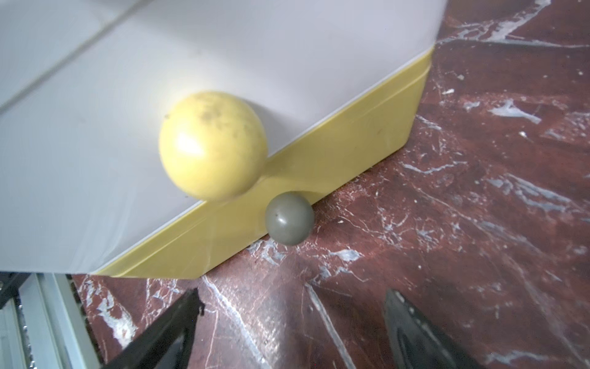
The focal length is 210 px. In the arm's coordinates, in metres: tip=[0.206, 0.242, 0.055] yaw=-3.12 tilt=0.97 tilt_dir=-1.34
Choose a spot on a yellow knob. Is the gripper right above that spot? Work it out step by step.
Yellow knob: pixel (212, 145)
Where the gripper would land: (311, 299)
Gap right in the picture ≈ 0.003 m
Gap up in the picture ≈ 0.029 m
Picture right, in the arm's axes = (cos(yaw), sin(yaw)) = (cos(-3.12), sin(-3.12)) = (-1.000, -0.022)
Picture up, in the arm's axes = (-sin(yaw), cos(yaw)) = (0.022, -1.000)
Move = gap right * picture right + gap up * picture up = 0.003 * (-1.000, -0.022) + 0.029 * (0.022, -1.000) = (-0.002, -0.029) m
Goal = tip + move = (0.206, 0.242) + (-0.002, -0.029) = (0.204, 0.213) m
Distance to move = sqrt((-0.002)^2 + (-0.029)^2) = 0.029 m
Lined up (within 0.02 m)? 0.029 >= 0.02, so no
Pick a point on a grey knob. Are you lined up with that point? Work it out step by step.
Grey knob: pixel (289, 219)
Where the gripper would land: (311, 299)
Gap right in the picture ≈ 0.000 m
Gap up in the picture ≈ 0.035 m
Picture right, in the arm's axes = (cos(yaw), sin(yaw)) = (cos(-3.12), sin(-3.12)) = (-1.000, -0.022)
Picture up, in the arm's axes = (-sin(yaw), cos(yaw)) = (0.022, -1.000)
Move = gap right * picture right + gap up * picture up = 0.000 * (-1.000, -0.022) + 0.035 * (0.022, -1.000) = (0.001, -0.035) m
Goal = tip + move = (0.206, 0.242) + (0.001, -0.035) = (0.207, 0.207) m
Distance to move = sqrt(0.001^2 + (-0.035)^2) = 0.035 m
Lined up (within 0.02 m)? 0.035 >= 0.02, so no
